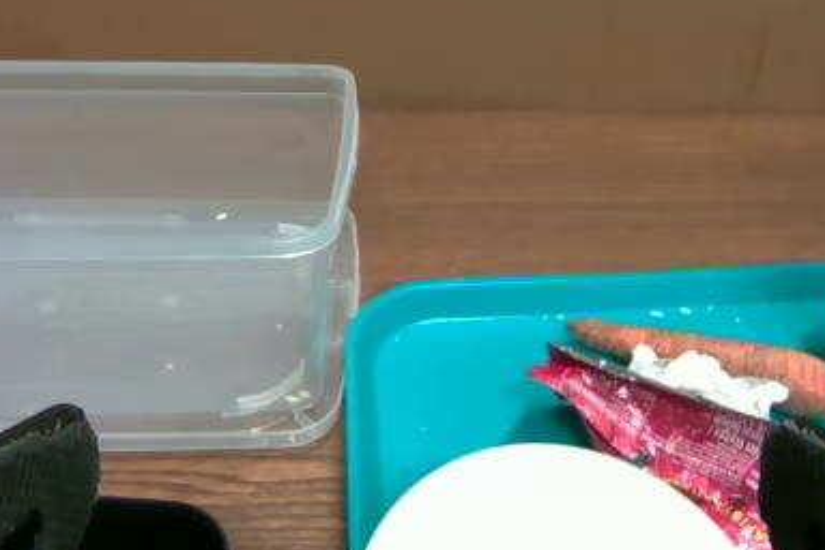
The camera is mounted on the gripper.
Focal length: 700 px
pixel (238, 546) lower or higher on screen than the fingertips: lower
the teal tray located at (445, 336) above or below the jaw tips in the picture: above
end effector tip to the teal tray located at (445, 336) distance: 0.27m
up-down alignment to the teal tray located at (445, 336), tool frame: 0.15m down
